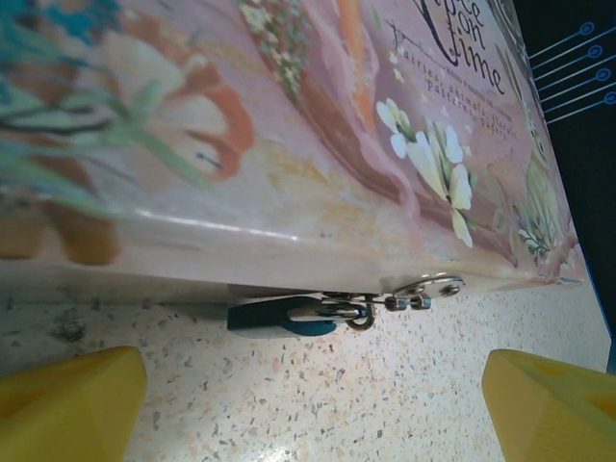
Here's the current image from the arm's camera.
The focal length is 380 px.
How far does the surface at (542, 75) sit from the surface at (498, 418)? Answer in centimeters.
About 68.4 cm
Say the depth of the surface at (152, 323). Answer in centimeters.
About 11.5 cm
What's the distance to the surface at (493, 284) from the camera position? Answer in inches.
About 4.2 in
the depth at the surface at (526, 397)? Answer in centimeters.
About 7.6 cm
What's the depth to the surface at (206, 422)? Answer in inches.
About 4.7 in
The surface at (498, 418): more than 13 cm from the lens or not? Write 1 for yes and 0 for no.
0
